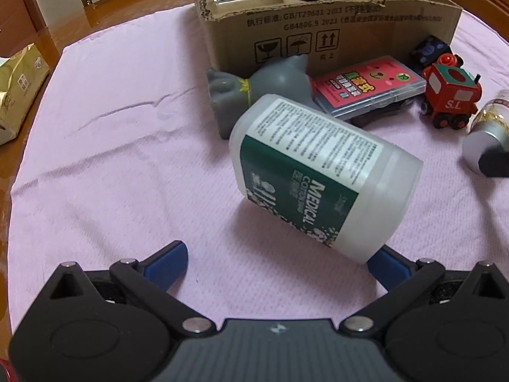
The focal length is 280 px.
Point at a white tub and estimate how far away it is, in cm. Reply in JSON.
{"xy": [318, 170], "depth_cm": 10.5}
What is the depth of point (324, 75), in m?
0.217
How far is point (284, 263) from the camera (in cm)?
14.8
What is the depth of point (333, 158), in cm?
10.5
